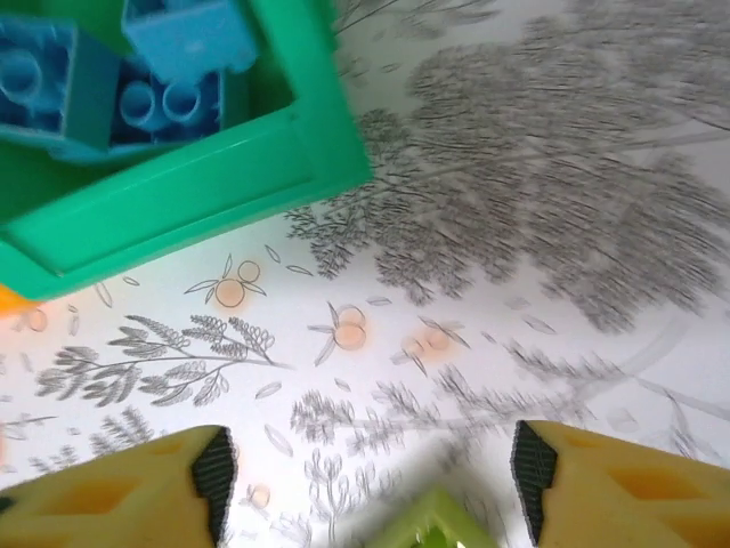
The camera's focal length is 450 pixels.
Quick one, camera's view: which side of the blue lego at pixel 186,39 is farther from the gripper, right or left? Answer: left
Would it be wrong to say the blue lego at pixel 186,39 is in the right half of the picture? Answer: yes
